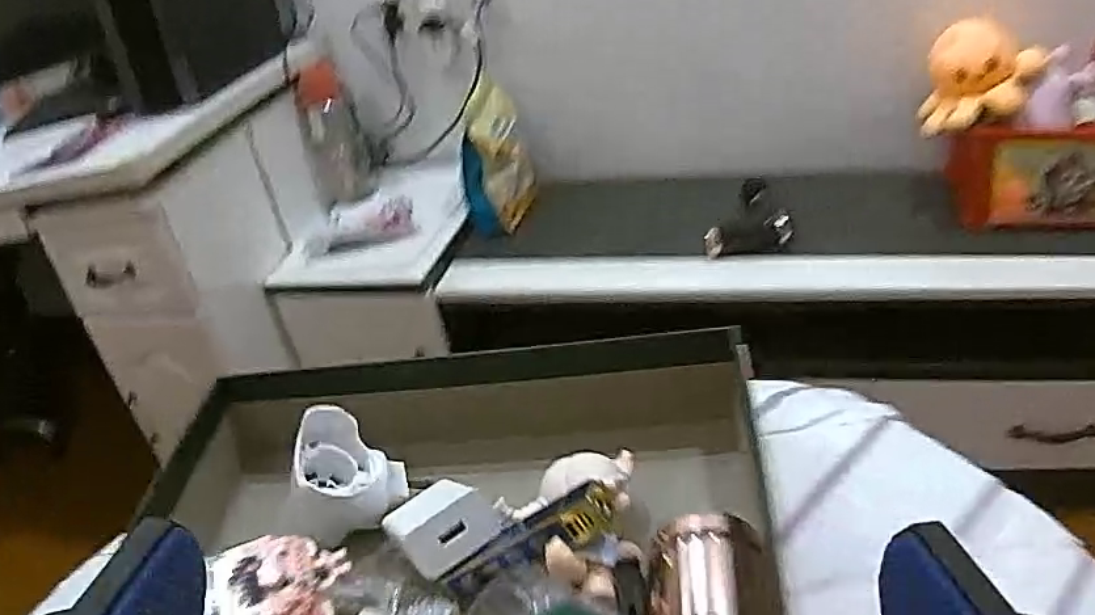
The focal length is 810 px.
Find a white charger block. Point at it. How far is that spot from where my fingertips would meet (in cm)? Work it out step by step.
Where the fingertips would meet: at (542, 524), depth ≈ 12.9 cm
White charger block: at (446, 523), depth ≈ 32.3 cm
Forward = object depth - fingertip depth = 32.3 - 12.9 = 19.4 cm
Right of the fingertips ≈ -3.8 cm
Down from the fingertips ≈ 5.5 cm
Straight-line distance = √(forward² + right² + down²) = √(19.4² + (-3.8)² + 5.5²) = 20.5 cm
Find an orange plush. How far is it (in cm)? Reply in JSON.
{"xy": [978, 67], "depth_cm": 98.2}
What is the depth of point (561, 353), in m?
0.392
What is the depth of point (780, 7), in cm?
118.1
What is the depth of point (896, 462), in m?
0.351
